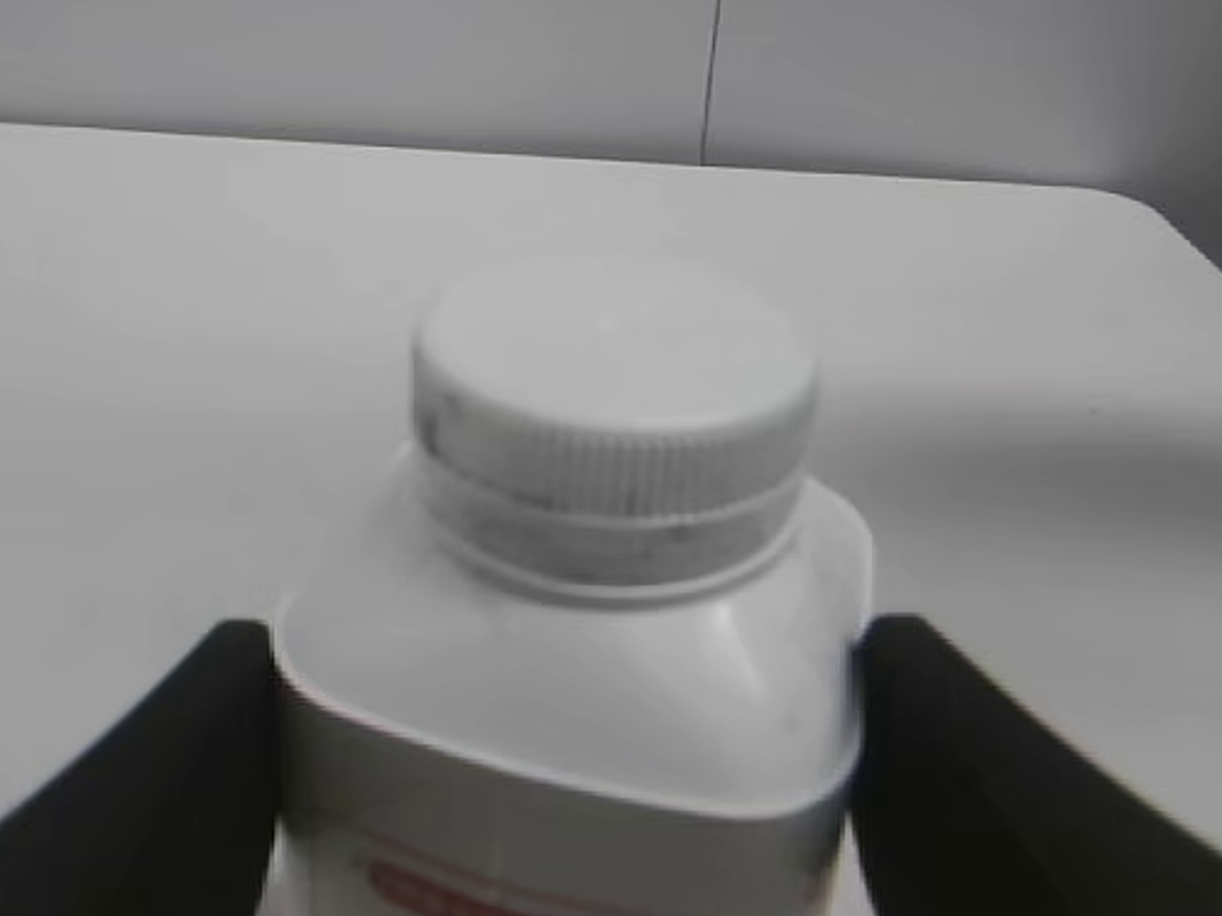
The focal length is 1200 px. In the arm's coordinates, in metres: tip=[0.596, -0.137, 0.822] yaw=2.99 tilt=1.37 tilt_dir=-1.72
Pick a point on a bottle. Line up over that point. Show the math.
Bottle: pixel (566, 792)
Spot straight below the gripper: below the image
Gap right in the image ~ -0.001 m
Gap up in the image ~ -0.022 m (measured in the arm's xy plane; from this camera angle, the point appears above the landing spot)
Image right, in the arm's axes = (cos(yaw), sin(yaw)) = (cos(2.99), sin(2.99)) = (-0.989, 0.151)
Image up, in the arm's axes = (-sin(yaw), cos(yaw)) = (-0.151, -0.989)
Move = gap right * image right + gap up * image up = -0.001 * (-0.989, 0.151) + (-0.022) * (-0.151, -0.989) = (0.004, 0.022) m
Target = tip + move = (0.596, -0.137) + (0.004, 0.022) = (0.600, -0.115) m
Length of the move = sqrt(0.004**2 + 0.022**2) = 0.022 m
Already lined up (within 0.02 m)? 0.022 >= 0.02, so no
